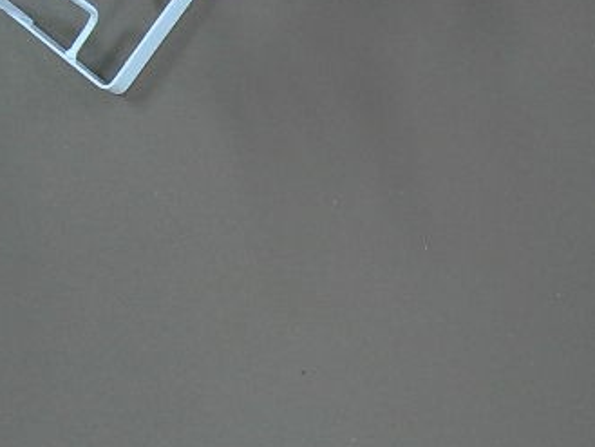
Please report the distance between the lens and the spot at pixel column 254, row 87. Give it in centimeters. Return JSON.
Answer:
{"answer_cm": 39.5}
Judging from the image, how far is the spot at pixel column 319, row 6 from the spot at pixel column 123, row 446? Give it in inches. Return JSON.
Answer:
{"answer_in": 8.8}
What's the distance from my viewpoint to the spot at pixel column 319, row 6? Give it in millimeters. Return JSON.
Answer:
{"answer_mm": 389}
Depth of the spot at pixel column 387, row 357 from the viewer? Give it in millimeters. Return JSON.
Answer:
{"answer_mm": 379}
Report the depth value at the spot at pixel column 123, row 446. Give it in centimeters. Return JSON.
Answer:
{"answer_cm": 40.5}
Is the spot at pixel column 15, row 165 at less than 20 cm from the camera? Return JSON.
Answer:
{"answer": false}
